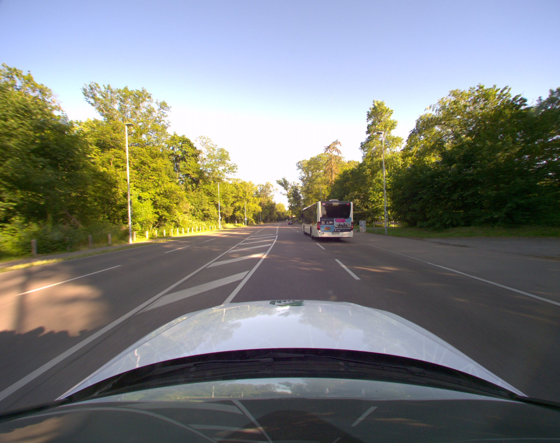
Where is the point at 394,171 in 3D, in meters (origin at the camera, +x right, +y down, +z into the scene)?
(13.90, -6.04, 26.44)

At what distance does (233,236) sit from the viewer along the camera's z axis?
20985 mm

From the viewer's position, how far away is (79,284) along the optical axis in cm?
500

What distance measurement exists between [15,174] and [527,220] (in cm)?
3055

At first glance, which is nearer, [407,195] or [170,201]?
[407,195]

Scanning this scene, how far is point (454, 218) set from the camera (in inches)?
731

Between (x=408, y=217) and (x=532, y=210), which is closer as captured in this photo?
(x=532, y=210)

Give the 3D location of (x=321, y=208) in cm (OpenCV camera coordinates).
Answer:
(244, -75, 1378)

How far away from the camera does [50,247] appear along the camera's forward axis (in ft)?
40.4

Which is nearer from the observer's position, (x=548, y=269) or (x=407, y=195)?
(x=548, y=269)

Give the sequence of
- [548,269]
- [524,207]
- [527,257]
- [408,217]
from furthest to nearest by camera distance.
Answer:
1. [408,217]
2. [524,207]
3. [527,257]
4. [548,269]

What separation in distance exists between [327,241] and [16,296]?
44.0ft

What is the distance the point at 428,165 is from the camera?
69.0 feet

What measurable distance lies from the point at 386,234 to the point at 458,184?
7.10 meters

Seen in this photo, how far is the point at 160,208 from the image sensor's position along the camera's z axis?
1076 inches

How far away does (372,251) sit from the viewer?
10214 mm

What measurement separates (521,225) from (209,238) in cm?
2314

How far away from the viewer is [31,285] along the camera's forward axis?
5103 mm

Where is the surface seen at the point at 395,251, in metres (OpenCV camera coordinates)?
(5.24, 1.46, 9.84)

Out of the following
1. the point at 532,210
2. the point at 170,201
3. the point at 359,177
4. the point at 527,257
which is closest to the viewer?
the point at 527,257

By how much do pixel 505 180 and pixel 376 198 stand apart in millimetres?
24408

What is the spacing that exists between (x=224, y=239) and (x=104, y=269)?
1160 centimetres

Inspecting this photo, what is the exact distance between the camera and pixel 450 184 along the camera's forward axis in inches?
704
